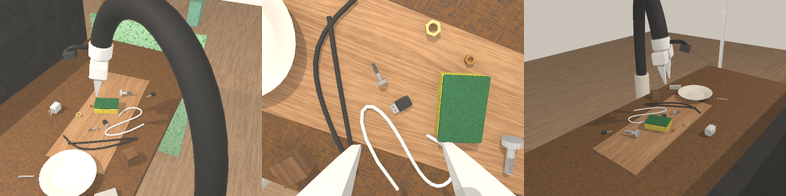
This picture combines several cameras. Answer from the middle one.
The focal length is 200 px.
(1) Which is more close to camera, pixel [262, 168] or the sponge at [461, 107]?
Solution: the sponge at [461, 107]
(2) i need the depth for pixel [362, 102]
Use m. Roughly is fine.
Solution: about 0.30 meters
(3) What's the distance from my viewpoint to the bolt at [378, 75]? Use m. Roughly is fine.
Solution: about 0.28 meters
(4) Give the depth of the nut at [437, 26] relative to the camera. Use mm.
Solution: about 262 millimeters
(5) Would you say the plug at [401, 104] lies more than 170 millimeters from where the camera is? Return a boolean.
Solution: true
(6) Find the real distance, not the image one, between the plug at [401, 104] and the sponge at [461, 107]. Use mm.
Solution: about 84 millimeters
